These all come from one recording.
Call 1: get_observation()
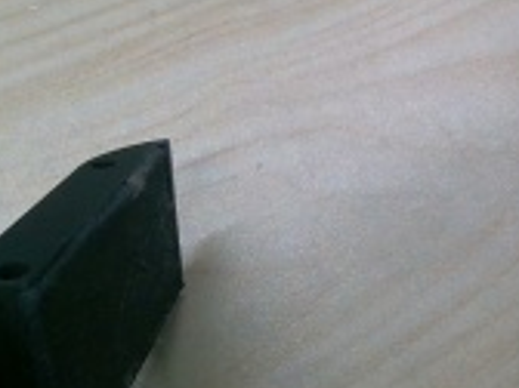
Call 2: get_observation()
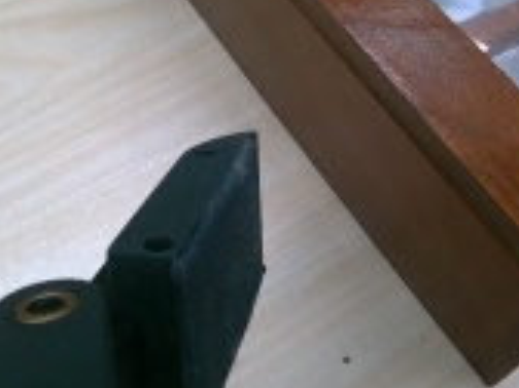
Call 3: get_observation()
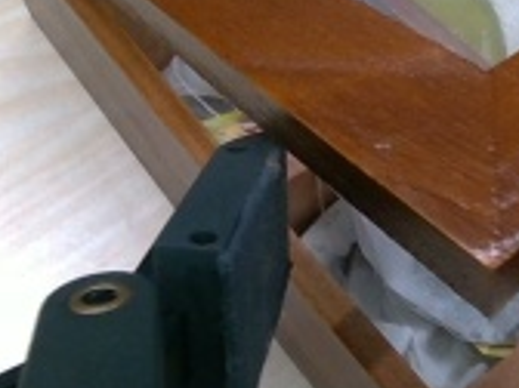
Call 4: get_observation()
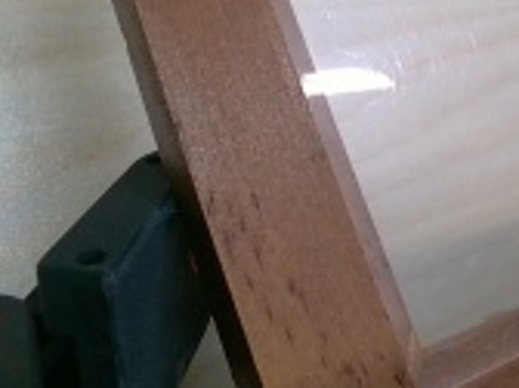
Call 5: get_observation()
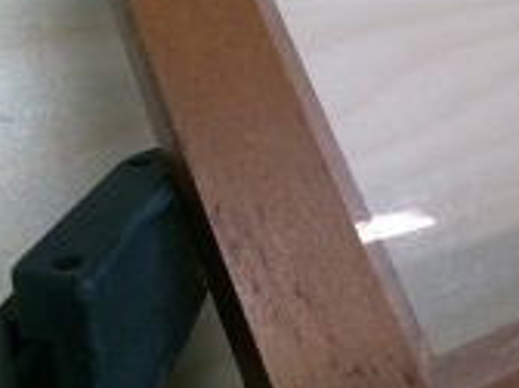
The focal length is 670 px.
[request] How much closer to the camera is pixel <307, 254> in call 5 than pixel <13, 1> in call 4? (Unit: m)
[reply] 0.056 metres
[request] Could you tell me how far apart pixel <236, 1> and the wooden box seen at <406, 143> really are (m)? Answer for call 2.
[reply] about 0.075 metres
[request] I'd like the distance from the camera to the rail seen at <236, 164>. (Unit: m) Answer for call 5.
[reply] about 0.074 metres
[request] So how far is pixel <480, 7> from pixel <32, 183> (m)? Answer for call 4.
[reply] about 0.120 metres
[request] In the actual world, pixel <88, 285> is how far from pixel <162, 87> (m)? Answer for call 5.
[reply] about 0.024 metres
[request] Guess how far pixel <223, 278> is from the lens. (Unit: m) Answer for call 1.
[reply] about 0.104 metres
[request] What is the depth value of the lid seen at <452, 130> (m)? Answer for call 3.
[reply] about 0.075 metres
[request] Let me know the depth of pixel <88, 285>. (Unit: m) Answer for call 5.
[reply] about 0.065 metres
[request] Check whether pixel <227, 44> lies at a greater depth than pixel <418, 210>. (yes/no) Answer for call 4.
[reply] no
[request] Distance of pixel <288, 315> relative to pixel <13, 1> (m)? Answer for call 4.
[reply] about 0.087 metres
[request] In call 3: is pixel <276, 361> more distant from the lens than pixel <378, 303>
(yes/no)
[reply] yes
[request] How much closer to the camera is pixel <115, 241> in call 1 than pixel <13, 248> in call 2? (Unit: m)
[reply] 0.105 metres
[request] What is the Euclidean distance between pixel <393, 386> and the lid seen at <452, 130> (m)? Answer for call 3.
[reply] about 0.056 metres
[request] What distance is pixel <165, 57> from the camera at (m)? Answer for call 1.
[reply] about 0.125 metres
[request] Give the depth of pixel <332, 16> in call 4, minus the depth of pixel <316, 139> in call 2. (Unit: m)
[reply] -0.033 metres
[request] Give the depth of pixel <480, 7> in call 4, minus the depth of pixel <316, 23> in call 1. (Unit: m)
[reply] 0.048 metres
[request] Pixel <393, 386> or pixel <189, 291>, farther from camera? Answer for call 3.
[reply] pixel <393, 386>
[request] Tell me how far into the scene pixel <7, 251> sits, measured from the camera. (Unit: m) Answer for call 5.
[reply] about 0.108 metres
